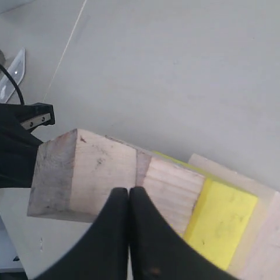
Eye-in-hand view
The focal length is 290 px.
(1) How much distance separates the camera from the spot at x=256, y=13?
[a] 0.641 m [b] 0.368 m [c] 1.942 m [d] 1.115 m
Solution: [b]
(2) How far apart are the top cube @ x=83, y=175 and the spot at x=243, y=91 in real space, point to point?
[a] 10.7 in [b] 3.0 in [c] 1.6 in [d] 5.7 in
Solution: [a]
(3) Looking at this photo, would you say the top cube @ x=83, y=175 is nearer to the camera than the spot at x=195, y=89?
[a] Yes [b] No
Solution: [a]
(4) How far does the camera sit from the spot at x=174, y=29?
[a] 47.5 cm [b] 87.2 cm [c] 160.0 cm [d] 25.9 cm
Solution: [a]
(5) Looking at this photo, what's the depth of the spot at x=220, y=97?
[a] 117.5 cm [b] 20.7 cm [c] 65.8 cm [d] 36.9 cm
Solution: [d]
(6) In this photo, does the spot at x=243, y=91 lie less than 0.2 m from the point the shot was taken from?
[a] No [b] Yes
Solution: [a]
